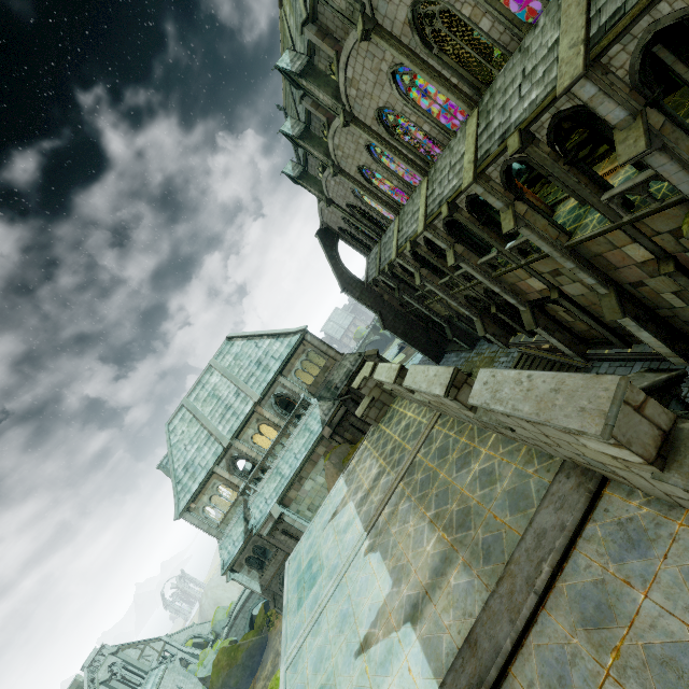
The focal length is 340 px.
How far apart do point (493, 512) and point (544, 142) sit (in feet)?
43.7

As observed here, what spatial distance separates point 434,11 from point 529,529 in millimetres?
18502

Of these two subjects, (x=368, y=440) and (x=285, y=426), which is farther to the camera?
(x=285, y=426)

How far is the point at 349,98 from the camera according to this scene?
20438 mm

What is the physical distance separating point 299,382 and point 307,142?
1933 cm

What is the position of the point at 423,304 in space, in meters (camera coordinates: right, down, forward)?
(7.76, -3.96, 33.78)

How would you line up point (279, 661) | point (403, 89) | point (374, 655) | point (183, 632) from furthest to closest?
point (183, 632), point (279, 661), point (403, 89), point (374, 655)

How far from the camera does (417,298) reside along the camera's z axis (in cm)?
3378

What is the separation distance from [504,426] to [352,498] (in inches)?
321

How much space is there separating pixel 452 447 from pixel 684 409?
15.3 feet

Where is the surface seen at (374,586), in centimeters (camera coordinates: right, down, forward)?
(71, 579, 826)

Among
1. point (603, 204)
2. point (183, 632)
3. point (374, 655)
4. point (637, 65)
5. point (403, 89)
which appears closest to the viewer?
point (374, 655)

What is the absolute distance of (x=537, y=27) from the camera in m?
11.9

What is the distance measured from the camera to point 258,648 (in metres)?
34.4

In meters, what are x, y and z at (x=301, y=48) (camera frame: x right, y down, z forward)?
(-3.13, -21.74, 25.34)

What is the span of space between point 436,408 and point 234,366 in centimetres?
2537

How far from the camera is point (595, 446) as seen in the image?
3924 millimetres

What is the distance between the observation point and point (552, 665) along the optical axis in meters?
4.25

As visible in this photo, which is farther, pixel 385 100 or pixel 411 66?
pixel 385 100

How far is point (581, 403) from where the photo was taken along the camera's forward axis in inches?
148

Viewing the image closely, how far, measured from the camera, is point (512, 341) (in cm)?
2811

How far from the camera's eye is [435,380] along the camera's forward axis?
301 inches
